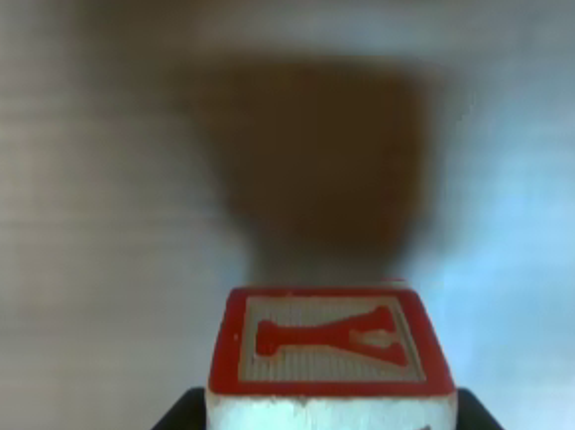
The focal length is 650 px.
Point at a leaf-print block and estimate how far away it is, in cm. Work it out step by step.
Position in the image: (332, 403)
Edges: (209, 419), (455, 419)
Size in pixels = 455 − 209 = 246 px
Real size ≈ 2.8 cm
Distance = focal length × real size / size in pixels = 650 × 2.8 / 246 = 7.4 cm
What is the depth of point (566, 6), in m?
0.08
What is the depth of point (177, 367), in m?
0.14
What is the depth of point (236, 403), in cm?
7.4
